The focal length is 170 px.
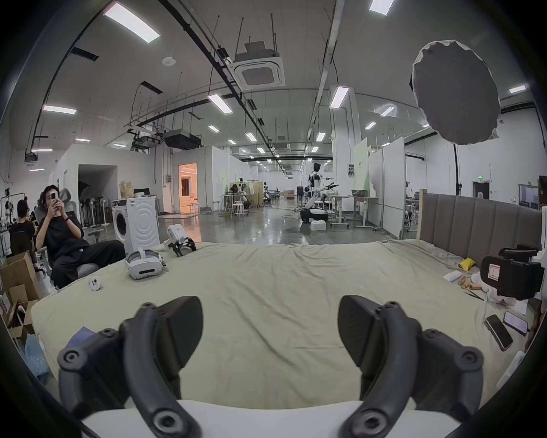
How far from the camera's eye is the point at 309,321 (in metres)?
0.389

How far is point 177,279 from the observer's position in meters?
0.592

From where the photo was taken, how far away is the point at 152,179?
6259 mm

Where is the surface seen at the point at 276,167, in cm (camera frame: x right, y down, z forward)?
(13.4, -228.6, 716.2)

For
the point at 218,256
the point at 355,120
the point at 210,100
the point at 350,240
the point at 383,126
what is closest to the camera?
the point at 218,256

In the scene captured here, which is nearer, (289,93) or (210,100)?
(210,100)

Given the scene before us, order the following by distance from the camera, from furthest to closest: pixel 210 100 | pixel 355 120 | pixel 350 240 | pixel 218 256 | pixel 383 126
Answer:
pixel 383 126 > pixel 355 120 > pixel 210 100 > pixel 350 240 > pixel 218 256

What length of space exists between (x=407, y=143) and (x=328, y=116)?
4.432 metres

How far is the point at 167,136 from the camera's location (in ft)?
17.358

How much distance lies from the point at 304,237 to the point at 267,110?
243.18 inches

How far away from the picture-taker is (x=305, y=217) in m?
4.144

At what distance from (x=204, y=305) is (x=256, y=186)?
22.414 ft

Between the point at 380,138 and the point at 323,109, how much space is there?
9.514 feet

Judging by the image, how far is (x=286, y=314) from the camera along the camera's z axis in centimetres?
42.2

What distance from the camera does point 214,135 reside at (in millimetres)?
6918

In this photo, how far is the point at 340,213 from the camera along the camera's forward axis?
12.760 ft

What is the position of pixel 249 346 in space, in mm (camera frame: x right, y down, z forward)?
(-53, 290, 307)

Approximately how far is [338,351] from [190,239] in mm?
994

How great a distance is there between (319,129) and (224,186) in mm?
4889

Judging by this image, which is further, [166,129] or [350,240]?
[166,129]

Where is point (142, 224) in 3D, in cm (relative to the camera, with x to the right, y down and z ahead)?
(-197.8, 7.2, 202.0)

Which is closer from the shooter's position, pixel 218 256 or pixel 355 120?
pixel 218 256

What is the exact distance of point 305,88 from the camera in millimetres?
5045
